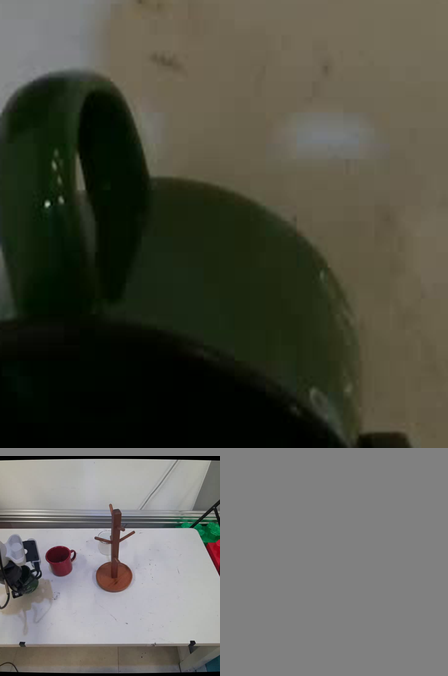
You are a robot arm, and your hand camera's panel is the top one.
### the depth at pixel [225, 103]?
24.9 cm

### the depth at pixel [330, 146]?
24.7 cm

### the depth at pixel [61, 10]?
25.2 cm

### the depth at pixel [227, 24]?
24.6 cm

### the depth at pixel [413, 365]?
25.2 cm

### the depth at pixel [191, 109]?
25.0 cm

